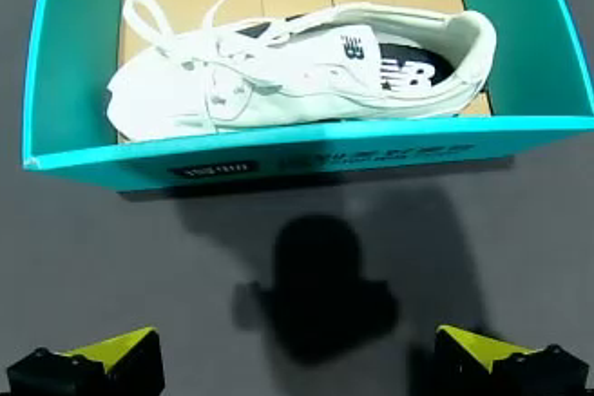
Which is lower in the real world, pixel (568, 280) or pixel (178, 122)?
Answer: pixel (568, 280)
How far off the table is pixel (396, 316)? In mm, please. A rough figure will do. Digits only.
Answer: 0
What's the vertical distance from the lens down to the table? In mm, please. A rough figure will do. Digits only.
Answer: 324
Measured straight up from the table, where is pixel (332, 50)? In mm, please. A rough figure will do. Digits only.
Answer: 98
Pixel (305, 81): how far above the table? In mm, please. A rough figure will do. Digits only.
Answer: 111
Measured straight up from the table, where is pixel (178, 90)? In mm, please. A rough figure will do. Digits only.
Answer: 73
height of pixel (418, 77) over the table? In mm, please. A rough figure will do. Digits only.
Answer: 54
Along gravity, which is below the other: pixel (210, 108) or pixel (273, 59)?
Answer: pixel (210, 108)
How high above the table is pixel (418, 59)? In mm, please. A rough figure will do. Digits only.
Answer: 54
